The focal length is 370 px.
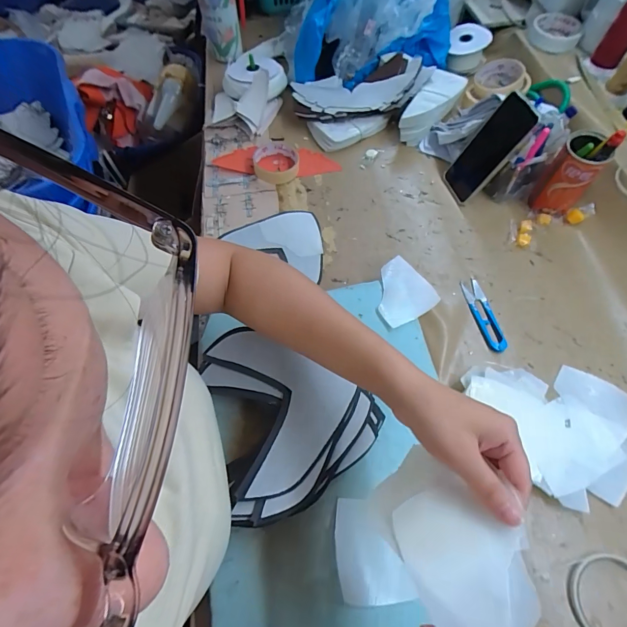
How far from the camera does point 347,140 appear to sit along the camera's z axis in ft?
2.29

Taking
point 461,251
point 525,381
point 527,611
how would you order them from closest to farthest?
1. point 527,611
2. point 525,381
3. point 461,251

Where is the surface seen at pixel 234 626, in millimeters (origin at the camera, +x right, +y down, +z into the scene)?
(-77, 305, 359)

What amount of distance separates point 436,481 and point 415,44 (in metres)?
0.81

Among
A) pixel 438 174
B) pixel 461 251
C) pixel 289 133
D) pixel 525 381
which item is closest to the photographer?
pixel 525 381

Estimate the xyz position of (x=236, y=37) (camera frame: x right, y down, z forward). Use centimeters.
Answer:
(-17.7, -63.6, 84.9)

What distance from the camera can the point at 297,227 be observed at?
62.1 centimetres

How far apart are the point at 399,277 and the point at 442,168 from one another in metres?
0.26

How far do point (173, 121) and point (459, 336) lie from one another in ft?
3.25

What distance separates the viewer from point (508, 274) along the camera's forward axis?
565 mm

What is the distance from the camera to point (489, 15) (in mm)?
783

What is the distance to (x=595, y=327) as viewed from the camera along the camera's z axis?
1.698 ft

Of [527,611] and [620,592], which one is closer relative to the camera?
[527,611]

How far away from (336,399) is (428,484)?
13.4 cm

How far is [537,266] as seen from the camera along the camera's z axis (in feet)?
1.87

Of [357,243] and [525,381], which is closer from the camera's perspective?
[525,381]

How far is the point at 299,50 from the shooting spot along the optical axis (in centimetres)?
76.8

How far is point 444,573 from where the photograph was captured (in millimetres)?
257

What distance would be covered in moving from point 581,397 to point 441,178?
40.8cm

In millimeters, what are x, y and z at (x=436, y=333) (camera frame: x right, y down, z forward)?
(170, 27, 509)

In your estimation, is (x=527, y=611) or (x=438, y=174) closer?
(x=527, y=611)

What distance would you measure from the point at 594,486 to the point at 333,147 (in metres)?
0.65

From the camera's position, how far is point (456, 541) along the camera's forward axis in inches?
10.45
